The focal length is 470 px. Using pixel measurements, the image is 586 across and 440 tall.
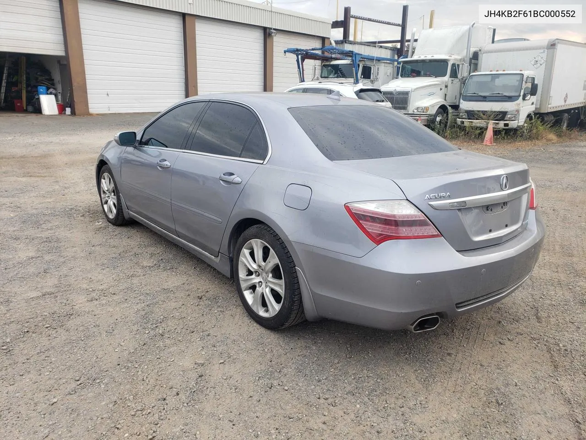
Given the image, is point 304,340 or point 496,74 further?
point 496,74

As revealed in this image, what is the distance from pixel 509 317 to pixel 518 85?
12585 mm

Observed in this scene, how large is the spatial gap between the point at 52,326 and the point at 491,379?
2835mm

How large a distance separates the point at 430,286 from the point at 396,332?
2.93ft

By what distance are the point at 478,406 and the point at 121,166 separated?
3.98 m

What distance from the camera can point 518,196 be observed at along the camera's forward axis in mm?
2939

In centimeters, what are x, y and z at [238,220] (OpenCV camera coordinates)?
(-38, 0, 324)

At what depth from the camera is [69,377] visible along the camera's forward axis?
2.65 m

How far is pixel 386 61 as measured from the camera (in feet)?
65.8

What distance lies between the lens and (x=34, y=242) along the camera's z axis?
4.77 m

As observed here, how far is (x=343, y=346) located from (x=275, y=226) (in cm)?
90

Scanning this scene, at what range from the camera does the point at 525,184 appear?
3.05 meters

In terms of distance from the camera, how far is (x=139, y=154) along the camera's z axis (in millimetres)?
4559

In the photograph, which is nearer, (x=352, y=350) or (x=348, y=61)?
(x=352, y=350)

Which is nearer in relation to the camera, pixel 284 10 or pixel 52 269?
pixel 52 269

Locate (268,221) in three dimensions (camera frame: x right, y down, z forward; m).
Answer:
(-0.15, 0.01, 2.95)

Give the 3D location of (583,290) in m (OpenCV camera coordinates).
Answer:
(2.43, 0.59, 3.91)

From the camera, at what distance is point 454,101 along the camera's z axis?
51.8 ft

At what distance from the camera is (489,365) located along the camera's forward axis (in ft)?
9.37

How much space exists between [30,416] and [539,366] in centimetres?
286

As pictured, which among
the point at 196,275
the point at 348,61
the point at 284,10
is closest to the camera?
the point at 196,275

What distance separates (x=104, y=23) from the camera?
2005cm

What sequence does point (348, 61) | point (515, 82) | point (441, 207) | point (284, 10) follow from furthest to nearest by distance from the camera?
point (284, 10)
point (348, 61)
point (515, 82)
point (441, 207)
